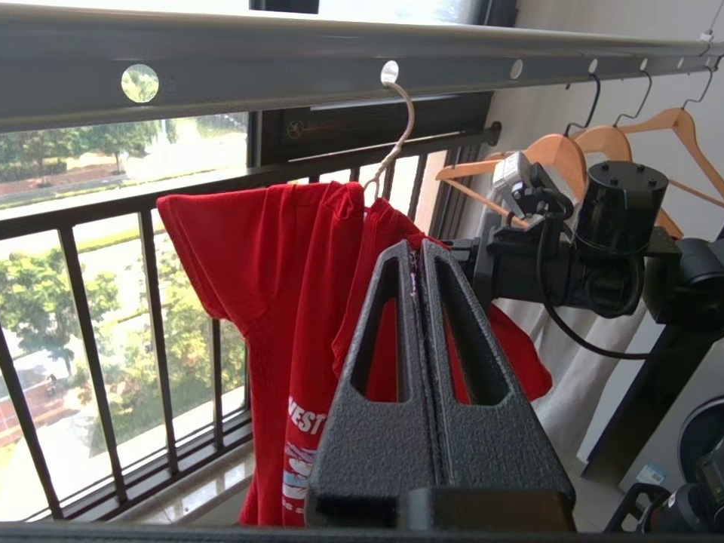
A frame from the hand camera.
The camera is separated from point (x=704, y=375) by 1.39 meters.
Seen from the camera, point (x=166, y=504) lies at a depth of 1.26 meters.
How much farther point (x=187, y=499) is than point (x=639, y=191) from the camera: 0.93 meters.
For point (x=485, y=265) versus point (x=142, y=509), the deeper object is point (x=142, y=509).
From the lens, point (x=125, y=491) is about 1.22 meters away.
